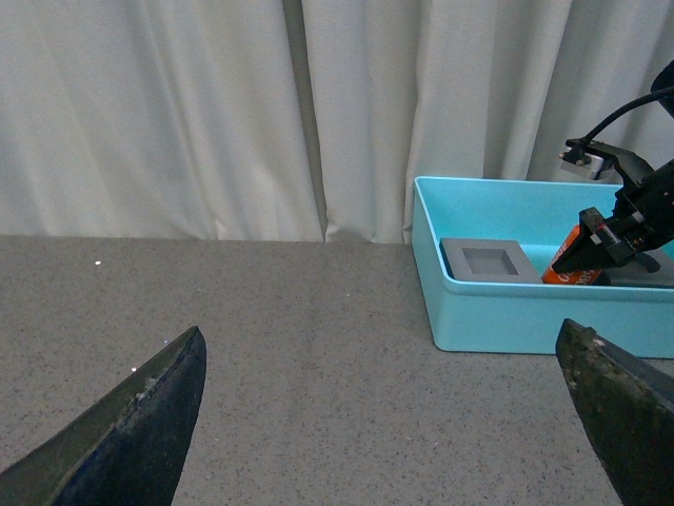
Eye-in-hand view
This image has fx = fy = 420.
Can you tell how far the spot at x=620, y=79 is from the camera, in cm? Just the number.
52.4
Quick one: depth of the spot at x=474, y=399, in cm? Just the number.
40.4
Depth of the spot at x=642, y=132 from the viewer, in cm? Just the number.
58.1
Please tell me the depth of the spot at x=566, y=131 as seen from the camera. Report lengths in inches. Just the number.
22.3
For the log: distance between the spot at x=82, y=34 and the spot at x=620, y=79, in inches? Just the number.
25.4
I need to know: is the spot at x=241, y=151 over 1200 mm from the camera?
no
